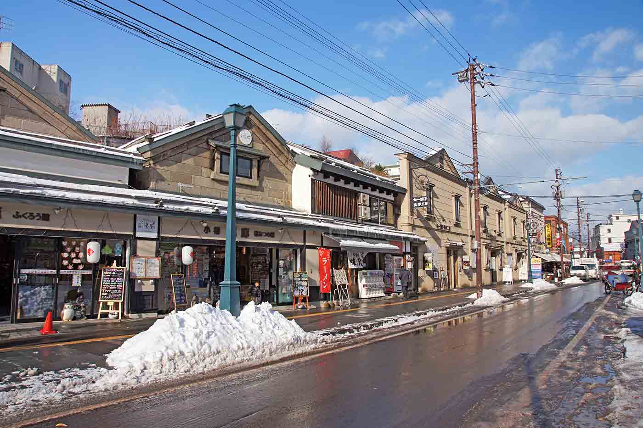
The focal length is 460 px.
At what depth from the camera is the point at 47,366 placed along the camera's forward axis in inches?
322

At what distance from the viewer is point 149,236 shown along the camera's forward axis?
1480 centimetres

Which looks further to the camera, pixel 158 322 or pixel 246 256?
pixel 246 256

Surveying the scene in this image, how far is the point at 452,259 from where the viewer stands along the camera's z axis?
35.6 meters

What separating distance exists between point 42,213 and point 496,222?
43.1 metres

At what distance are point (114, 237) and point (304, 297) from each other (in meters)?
8.67

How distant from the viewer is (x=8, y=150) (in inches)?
531

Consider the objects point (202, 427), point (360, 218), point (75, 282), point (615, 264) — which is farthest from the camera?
point (615, 264)

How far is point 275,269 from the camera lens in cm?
1936

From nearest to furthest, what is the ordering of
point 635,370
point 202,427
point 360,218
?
point 202,427 → point 635,370 → point 360,218

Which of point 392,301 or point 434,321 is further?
point 392,301

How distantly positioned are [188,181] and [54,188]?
5.53 metres

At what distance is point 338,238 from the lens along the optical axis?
21.5 m

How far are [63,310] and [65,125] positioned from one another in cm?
708

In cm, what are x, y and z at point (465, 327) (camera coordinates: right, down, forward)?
(449, 355, 1420)

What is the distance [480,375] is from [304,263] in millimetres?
12772

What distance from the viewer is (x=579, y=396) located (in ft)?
21.9

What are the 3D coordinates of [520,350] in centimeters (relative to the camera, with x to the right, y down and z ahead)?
(448, 308, 1027)

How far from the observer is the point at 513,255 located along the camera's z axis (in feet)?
170

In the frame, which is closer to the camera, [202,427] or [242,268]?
[202,427]

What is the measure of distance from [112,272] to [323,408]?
10.1 metres

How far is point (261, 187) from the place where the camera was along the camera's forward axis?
2081 centimetres

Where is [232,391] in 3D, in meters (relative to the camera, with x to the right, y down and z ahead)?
(-1.37, 2.72, 6.97)
